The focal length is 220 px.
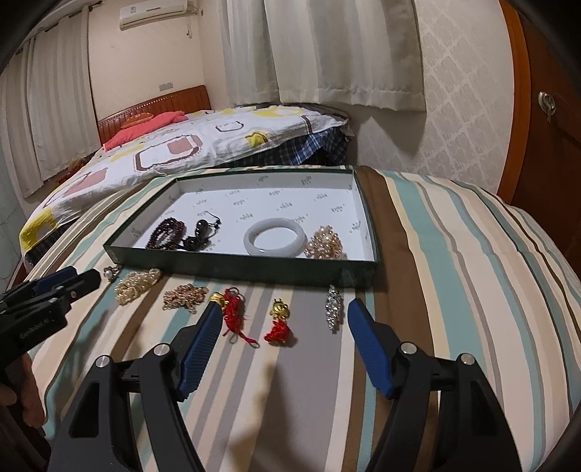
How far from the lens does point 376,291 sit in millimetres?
187

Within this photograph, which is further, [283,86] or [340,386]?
[283,86]

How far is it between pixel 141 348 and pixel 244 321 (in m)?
0.101

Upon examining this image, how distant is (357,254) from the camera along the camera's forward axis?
22.6cm

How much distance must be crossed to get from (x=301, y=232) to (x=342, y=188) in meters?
0.141

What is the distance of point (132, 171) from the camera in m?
0.582

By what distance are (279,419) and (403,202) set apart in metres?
0.322

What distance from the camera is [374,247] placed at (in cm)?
18.9

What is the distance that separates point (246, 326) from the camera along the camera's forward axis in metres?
0.173

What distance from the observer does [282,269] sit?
0.190m

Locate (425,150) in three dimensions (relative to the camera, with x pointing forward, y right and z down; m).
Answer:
(0.657, 0.535, -0.374)

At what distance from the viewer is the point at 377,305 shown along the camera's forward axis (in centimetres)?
17.6

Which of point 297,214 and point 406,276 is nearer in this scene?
point 406,276

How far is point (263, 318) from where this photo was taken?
179 millimetres

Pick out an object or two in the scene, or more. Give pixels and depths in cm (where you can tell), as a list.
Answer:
- pale bangle (275,241)
- dark green box (235,267): 19.9 cm
- crystal brooch (334,307): 17.3 cm

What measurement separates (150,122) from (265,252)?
2260 millimetres

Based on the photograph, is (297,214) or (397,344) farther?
(297,214)

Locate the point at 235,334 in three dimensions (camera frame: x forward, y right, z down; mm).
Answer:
(168, -39, 69)
